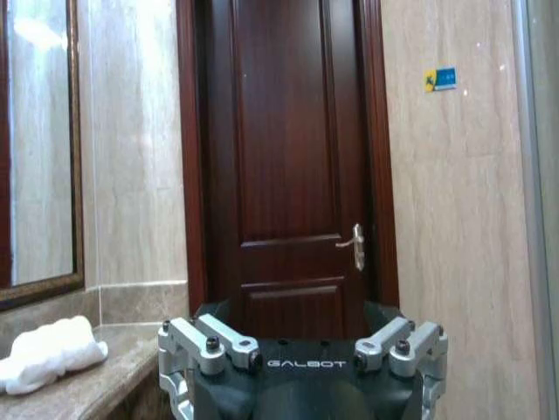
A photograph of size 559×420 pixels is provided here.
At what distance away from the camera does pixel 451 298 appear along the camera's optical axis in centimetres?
108.8

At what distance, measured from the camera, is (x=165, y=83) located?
1186 mm

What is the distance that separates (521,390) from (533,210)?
513mm

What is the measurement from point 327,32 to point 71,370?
1.27m

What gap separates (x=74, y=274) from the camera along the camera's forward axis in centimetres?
102.3

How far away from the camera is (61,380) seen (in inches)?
28.59

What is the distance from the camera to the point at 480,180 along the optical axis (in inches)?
42.96

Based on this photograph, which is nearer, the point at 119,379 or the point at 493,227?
the point at 119,379

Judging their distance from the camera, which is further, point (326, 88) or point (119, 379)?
point (326, 88)

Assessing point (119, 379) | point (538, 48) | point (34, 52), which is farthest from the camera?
point (34, 52)

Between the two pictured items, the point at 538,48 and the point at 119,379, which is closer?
the point at 119,379

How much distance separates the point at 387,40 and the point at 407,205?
49.4 cm

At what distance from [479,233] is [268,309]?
2.825ft

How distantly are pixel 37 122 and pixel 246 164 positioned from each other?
2.891 ft

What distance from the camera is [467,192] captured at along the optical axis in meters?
1.09

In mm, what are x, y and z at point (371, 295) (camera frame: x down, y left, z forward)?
(250, -365, 1167)

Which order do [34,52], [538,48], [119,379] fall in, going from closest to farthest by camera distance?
[119,379]
[538,48]
[34,52]

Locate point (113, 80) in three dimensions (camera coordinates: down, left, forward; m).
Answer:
(-0.421, 0.712, 1.198)

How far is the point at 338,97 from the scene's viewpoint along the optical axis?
122.2cm

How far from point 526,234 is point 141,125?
1548 millimetres

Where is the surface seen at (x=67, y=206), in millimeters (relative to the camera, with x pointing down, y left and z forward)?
(-21, 890, 1180)

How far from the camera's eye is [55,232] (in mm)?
1172

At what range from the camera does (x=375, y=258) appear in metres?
1.12
